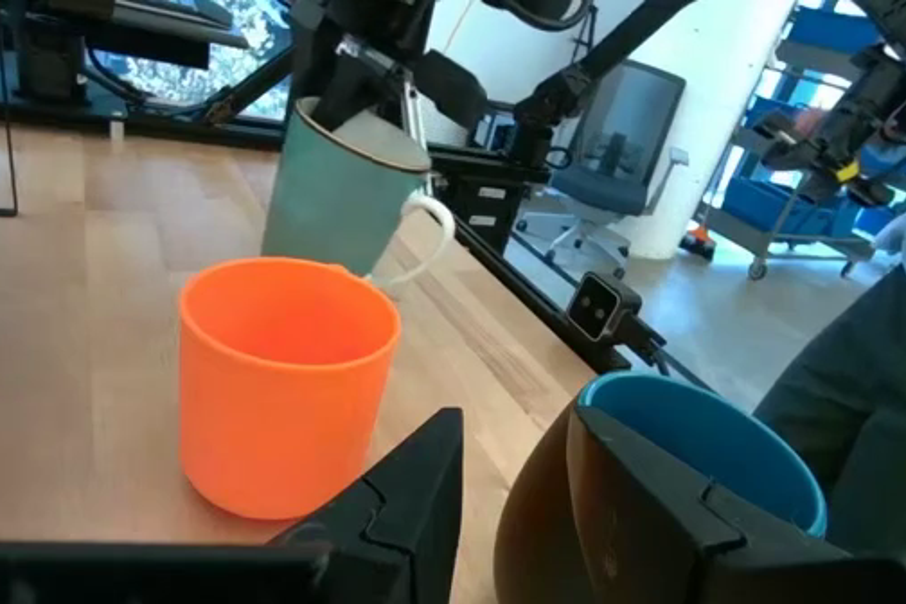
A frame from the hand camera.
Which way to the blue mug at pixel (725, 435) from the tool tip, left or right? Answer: Right.
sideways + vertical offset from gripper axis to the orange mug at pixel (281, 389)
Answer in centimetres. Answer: Left: 7.6 centimetres, down: 3.6 centimetres.
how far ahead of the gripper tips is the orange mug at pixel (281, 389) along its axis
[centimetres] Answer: 9.2 centimetres.
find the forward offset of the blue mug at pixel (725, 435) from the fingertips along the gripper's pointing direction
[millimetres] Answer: 104 millimetres.
